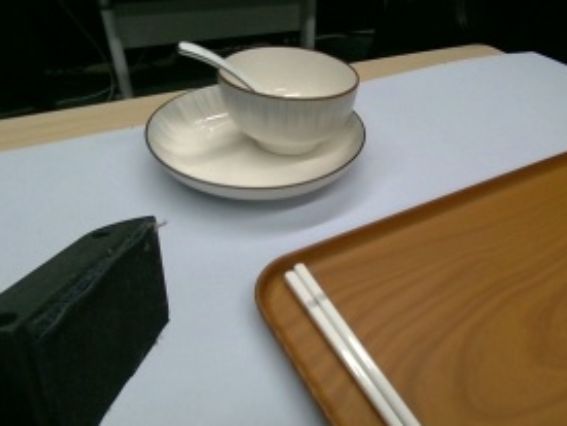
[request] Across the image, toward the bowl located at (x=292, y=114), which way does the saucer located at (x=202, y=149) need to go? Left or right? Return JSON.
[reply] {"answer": "right"}
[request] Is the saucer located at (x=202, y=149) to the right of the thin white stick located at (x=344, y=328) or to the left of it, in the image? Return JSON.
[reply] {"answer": "left"}
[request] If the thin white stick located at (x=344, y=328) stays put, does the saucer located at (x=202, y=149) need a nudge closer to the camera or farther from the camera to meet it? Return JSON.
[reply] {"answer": "closer"}
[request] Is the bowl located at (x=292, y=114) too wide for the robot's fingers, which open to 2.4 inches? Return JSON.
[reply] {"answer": true}
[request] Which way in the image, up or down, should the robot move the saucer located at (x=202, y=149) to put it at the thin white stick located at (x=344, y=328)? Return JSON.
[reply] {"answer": "down"}
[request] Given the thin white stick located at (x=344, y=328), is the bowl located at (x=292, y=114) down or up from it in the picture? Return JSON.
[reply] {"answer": "up"}
